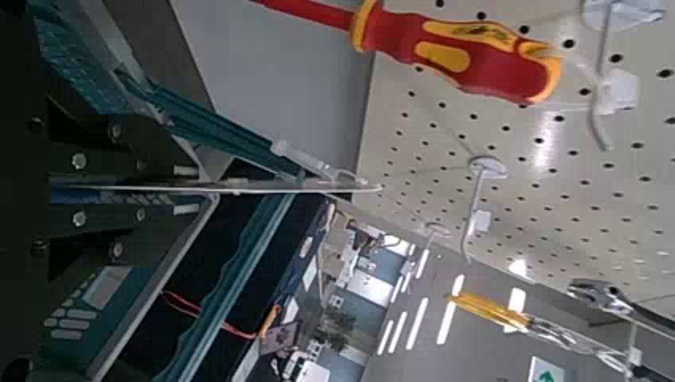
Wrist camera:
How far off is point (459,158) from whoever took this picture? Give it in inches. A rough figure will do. 14 inches
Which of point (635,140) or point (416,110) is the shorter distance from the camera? point (635,140)
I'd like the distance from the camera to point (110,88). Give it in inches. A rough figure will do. 9 inches
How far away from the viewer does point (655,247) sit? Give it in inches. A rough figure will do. 13 inches
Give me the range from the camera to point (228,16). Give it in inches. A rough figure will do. 14 inches
